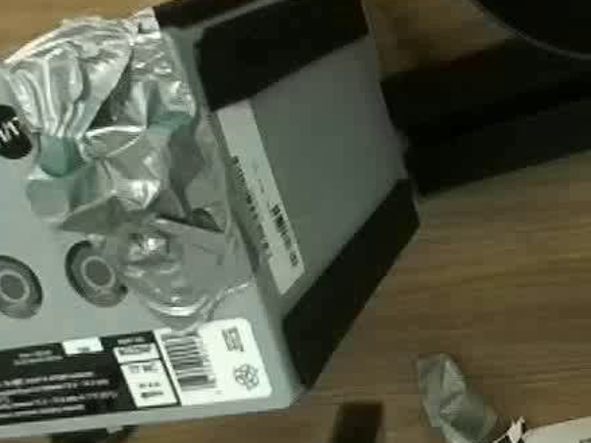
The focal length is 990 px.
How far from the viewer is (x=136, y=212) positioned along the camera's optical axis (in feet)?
1.09

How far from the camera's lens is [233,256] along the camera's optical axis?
13.06 inches

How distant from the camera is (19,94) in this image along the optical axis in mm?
339

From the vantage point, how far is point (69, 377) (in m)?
0.38

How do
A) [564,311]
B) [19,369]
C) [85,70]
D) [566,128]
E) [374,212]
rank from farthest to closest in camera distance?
[564,311]
[566,128]
[374,212]
[19,369]
[85,70]

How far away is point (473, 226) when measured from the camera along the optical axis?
544 mm

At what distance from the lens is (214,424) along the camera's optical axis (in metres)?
0.66

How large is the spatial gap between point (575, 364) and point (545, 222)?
0.286 ft

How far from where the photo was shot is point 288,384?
0.34 metres

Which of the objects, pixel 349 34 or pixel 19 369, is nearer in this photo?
pixel 19 369

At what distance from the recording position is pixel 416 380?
1.939 ft

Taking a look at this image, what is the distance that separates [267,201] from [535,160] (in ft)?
0.66

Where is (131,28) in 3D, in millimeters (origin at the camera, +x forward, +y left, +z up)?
(323, 49, 59)

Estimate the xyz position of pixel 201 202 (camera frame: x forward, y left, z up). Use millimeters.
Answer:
(328, 29, 6)

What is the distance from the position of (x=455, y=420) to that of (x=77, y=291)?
0.896 ft

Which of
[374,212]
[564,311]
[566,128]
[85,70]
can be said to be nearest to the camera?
[85,70]

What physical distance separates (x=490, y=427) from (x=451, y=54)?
0.22 meters

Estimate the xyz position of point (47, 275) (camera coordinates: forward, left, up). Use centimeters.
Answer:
(36.5, 8.5, -2.0)

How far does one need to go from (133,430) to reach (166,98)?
411 mm

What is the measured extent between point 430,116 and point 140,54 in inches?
8.72

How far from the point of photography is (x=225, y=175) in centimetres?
32.6

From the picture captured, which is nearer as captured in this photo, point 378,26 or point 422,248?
point 378,26

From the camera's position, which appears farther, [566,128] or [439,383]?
[439,383]
